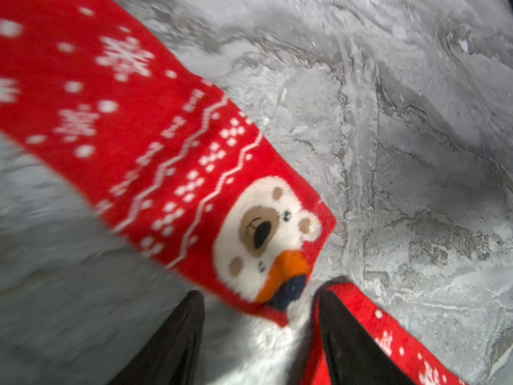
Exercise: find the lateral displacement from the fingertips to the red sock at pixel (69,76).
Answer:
8.9 cm to the left
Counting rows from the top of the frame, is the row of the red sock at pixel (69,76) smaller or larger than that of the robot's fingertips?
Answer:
smaller
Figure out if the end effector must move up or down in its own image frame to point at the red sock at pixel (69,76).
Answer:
up
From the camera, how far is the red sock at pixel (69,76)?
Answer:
roughly 9.8 cm
